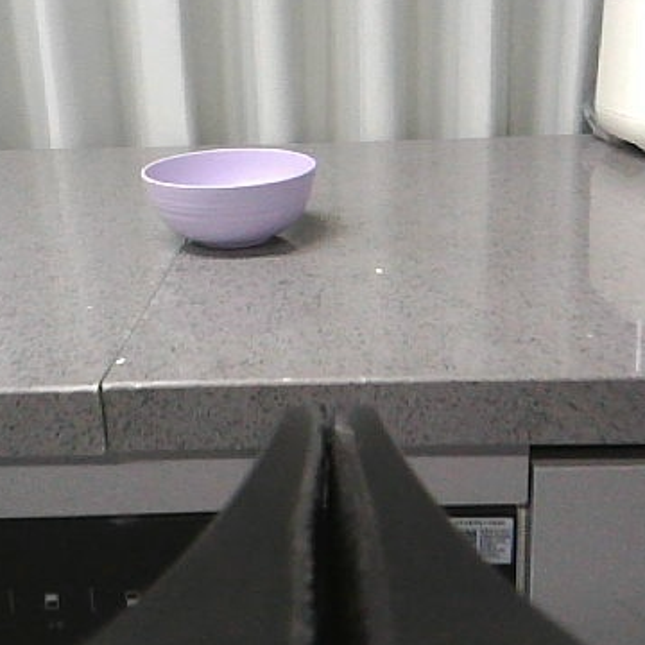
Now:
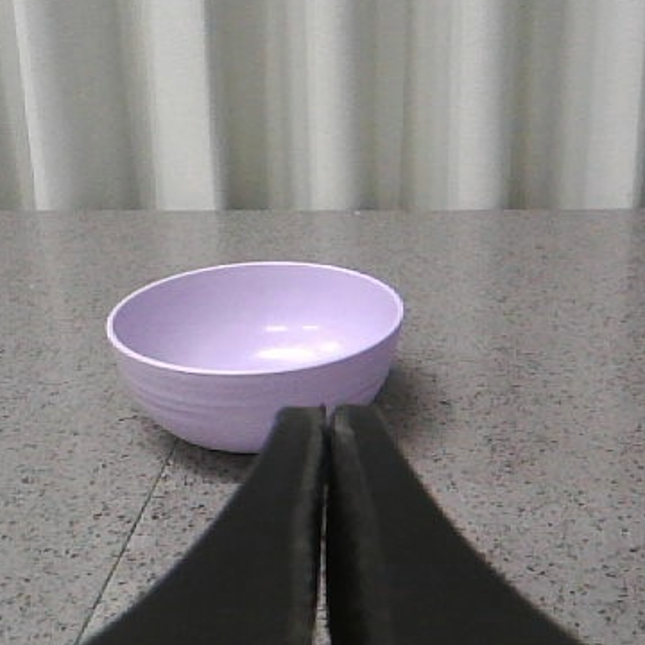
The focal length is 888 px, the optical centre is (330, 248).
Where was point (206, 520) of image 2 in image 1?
[206, 270]
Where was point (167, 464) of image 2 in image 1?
[179, 254]
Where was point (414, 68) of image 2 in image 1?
[333, 38]
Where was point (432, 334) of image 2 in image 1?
[340, 201]
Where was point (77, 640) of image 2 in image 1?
[146, 306]
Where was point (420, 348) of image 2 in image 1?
[331, 206]
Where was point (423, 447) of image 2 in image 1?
[328, 243]
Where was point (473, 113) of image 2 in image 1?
[376, 70]
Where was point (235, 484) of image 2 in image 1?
[221, 259]
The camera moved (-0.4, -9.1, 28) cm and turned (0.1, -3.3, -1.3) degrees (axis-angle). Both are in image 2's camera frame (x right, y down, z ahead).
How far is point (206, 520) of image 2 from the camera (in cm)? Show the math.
Match in image 1: (206, 270)
Lens distortion: small
With the camera's turn undone = (206, 270) rotated by (-0.1, 3.3, 1.3) degrees = (257, 269)
Disparity in y = 269 − 520 = -251 px
Pixels from centre = 269 − 248 = 21 px
Depth = (focal length × move down − pixels from centre × move ahead) ÷ disparity = (888 × (-9.1) − 21 × 28) ÷ (-251) = (-8080.8 − 588) ÷ (-251) = -8668.8 ÷ (-251) = 34.5 cm
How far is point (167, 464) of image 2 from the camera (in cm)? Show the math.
Match in image 1: (179, 254)
Lens distortion: small
With the camera's turn undone = (179, 254) rotated by (-0.1, 3.3, 1.3) degrees = (231, 253)
Disparity in y = 253 − 464 = -211 px
Pixels from centre = 253 − 248 = 5 px
Depth = (focal length × move down − pixels from centre × move ahead) ÷ disparity = (888 × (-9.1) − 5 × 28) ÷ (-211) = (-8080.8 − 140) ÷ (-211) = -8220.8 ÷ (-211) = 39.0 cm
